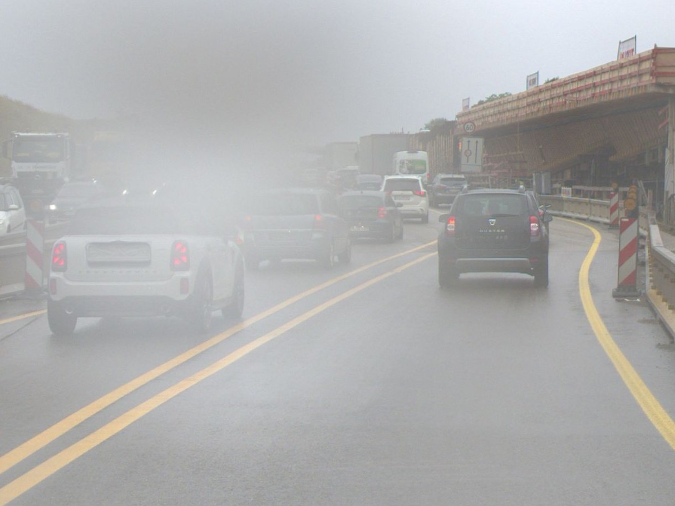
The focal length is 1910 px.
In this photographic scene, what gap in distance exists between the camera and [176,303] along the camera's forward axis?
20652mm

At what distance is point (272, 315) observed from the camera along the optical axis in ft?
80.5

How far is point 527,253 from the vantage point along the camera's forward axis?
1151 inches

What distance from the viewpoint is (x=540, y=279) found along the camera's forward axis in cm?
2908

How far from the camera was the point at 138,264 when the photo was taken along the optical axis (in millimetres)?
20649

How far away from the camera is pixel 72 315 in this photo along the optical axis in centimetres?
2061

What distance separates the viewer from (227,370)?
1718 centimetres

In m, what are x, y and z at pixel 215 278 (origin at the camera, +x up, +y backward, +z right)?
(-0.28, -20.77, -1.33)

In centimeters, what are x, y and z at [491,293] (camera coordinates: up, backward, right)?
(-61, -2911, 236)

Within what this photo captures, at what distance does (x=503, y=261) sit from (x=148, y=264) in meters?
10.6

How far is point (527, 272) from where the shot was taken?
31.0 meters

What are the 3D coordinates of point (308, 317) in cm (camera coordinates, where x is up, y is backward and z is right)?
(-80, -2388, -37)

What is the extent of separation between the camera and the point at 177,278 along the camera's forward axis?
2068 centimetres
